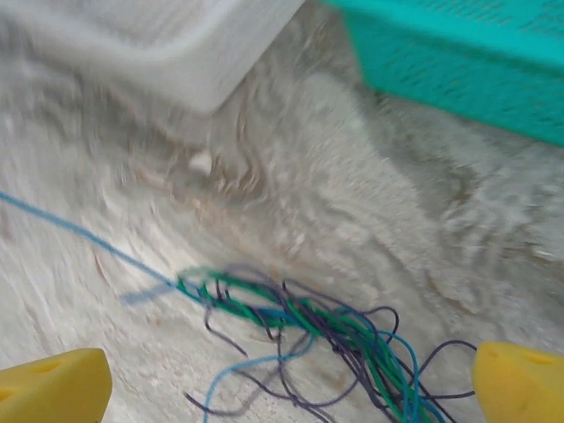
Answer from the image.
Distance from the claw tips to the teal basket at (x=447, y=54) is estimated at 8.1 in.
The gap from the gripper tips to the white basket at (x=184, y=47) is around 7.2 in.
